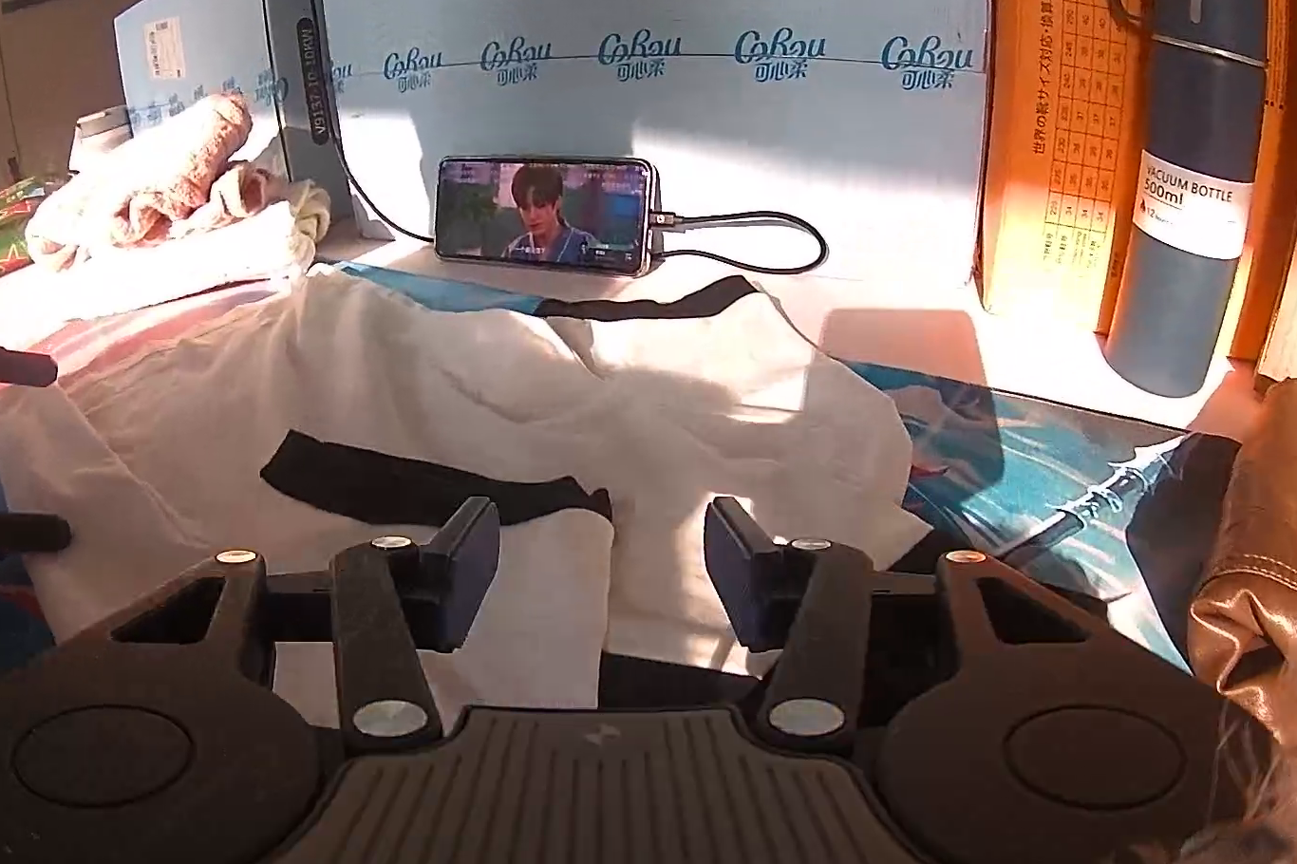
Which side of the grey vacuum bottle at pixel x=1192, y=201 is the inner side, facing the phone, in the image, left or right?
Answer: left
If a person looks straight into the lens, is the phone on their left side relative to the grey vacuum bottle at pixel x=1192, y=201?
Answer: no
Suppose scene points in front of the lens get negative z values. Which object's z is the maximum of the two, the grey vacuum bottle at pixel x=1192, y=201 or the phone?
Answer: the grey vacuum bottle
Would it be incorrect to say the phone sits farther from the lens than the grey vacuum bottle at pixel x=1192, y=201?
Answer: no
